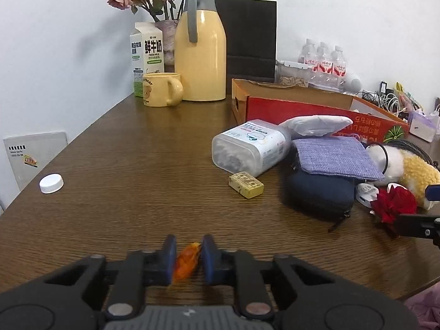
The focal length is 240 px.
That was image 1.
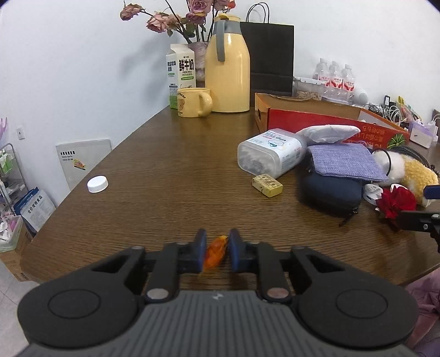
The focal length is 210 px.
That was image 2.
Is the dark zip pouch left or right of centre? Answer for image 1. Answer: Right.
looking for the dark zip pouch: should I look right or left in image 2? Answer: Right.
